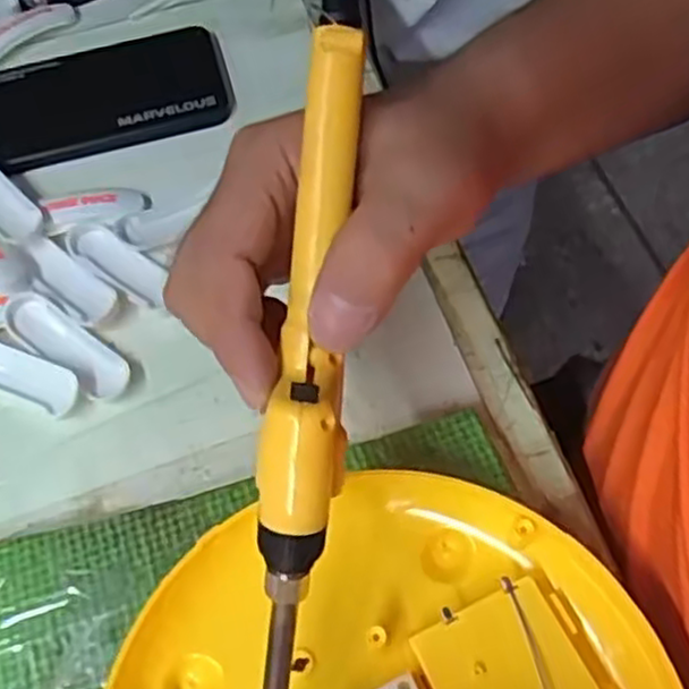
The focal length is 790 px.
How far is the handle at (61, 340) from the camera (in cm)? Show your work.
Opposite edges: (8, 302), (127, 390)
True size ~ 6.7 cm
Apparent size = sqrt((127 - 8)**2 + (390 - 302)**2) = 148 px
Distance = focal length * true size / apparent size = 790 * 6.7 / 148 = 35.8 cm
